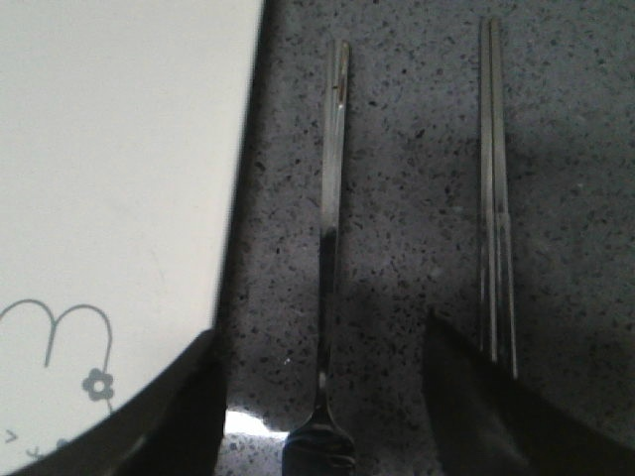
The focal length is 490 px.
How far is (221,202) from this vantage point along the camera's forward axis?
17.7cm

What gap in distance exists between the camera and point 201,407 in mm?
92

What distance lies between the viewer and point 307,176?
185 millimetres

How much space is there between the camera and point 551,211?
0.577 feet

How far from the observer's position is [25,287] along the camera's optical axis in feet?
0.610

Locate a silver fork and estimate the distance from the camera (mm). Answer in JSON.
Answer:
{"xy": [332, 197], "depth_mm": 181}

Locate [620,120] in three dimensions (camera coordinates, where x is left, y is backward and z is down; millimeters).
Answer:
(-111, -179, -39)

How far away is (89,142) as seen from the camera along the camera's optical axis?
0.193 m

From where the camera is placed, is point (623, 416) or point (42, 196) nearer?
point (623, 416)

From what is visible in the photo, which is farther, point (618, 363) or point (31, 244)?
point (31, 244)

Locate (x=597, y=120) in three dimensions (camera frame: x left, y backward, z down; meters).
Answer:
(-0.103, -0.180, -0.039)

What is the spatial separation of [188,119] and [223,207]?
42 mm

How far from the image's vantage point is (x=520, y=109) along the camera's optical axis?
183 mm

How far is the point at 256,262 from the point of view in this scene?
0.595ft

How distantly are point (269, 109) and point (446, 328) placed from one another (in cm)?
11.6

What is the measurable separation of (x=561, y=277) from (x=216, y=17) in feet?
0.534

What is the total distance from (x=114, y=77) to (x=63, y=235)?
65 millimetres
